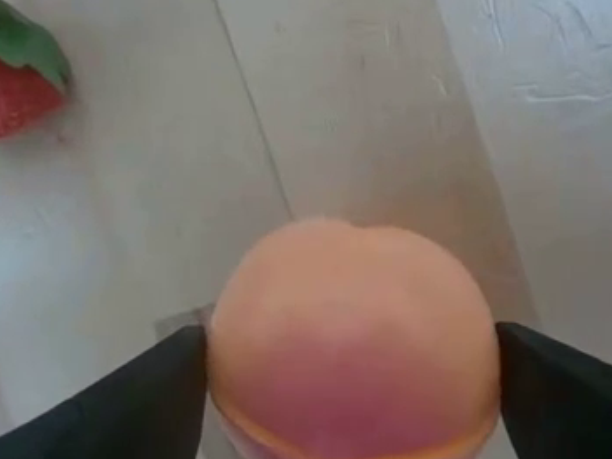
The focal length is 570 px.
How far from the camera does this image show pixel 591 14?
110 mm

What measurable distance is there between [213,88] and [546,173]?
74mm

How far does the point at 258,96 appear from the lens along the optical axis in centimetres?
12.7

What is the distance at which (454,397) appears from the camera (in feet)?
0.292

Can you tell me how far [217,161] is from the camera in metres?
0.131

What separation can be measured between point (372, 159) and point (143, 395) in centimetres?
7.1

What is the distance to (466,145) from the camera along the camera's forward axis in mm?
118

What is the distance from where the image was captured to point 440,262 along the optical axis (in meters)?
0.098

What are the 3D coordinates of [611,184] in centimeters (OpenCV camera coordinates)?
(6.0, -0.9, 11.3)

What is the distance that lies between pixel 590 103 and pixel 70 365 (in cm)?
13.8

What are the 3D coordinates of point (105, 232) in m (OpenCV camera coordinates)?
(-0.050, 0.001, 0.140)

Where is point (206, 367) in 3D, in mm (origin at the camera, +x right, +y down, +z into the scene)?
(-18, 24, 99)

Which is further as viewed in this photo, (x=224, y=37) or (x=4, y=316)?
(x=4, y=316)

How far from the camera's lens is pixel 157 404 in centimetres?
7.7

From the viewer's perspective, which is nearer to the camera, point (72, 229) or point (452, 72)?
point (452, 72)

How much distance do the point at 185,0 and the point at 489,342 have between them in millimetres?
97

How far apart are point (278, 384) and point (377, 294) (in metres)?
0.021

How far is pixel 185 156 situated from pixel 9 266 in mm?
59

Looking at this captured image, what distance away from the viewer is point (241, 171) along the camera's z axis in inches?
5.13

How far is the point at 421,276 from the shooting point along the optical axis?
0.094 m
